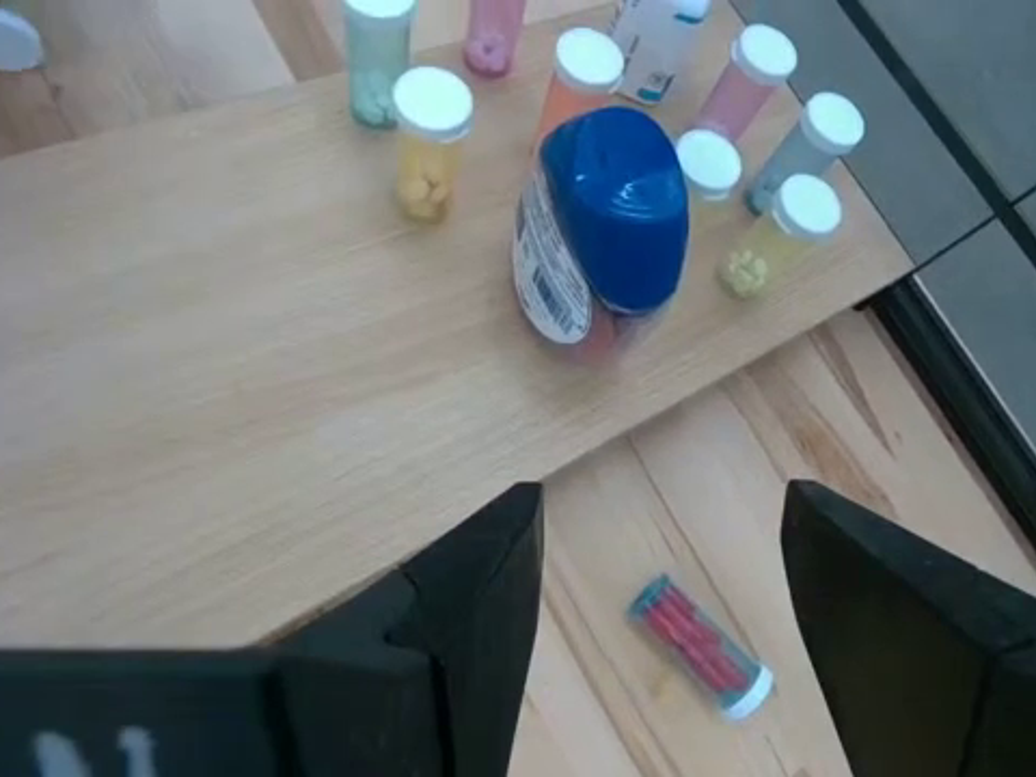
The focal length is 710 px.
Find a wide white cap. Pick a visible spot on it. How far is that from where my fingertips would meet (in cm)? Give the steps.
Where the fingertips would meet: at (668, 511), depth ≈ 10.9 cm
Wide white cap: at (430, 93), depth ≈ 23.8 cm
Forward = object depth - fingertip depth = 23.8 - 10.9 = 12.9 cm
Right of the fingertips ≈ -6.8 cm
Down from the fingertips ≈ -11.9 cm
Total distance = sqrt(forward^2 + right^2 + down^2) = sqrt(12.9^2 + (-6.8)^2 + (-11.9)^2) = 18.8 cm
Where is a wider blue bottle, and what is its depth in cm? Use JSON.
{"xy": [603, 203], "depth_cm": 20.9}
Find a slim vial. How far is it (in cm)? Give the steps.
Pixel: (829, 132)
Opposite edges: (749, 205), (852, 102)
Span in pixels = sqrt((852 - 749)^2 + (205 - 102)^2) = 146 px
Actual span ≈ 6.4 cm
Depth = focal length * actual span / span in pixels = 710 * 6.4 / 146 = 31.1 cm
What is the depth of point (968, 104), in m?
1.797
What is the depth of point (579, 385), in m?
0.286
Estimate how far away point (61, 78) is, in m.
0.312
